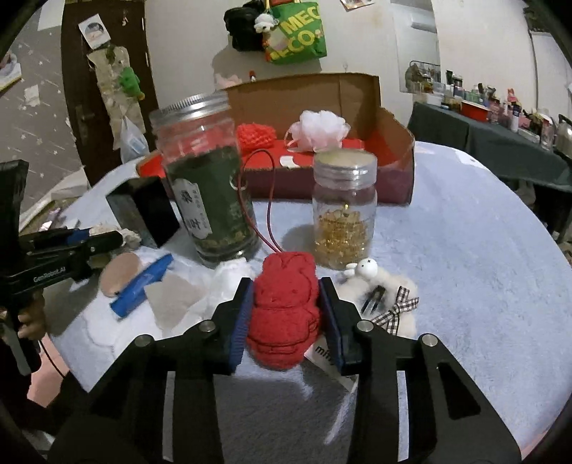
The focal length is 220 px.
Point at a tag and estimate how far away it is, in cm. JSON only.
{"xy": [187, 193], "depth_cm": 13.2}
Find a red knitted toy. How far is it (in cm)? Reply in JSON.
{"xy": [285, 323], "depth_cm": 9.7}
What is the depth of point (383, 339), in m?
0.066
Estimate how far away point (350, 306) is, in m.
0.091
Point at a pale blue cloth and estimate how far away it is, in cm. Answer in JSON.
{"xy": [296, 411], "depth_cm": 8.0}
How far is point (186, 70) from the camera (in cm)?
117.7
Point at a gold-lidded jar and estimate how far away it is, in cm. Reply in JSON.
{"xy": [344, 198], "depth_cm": 12.5}
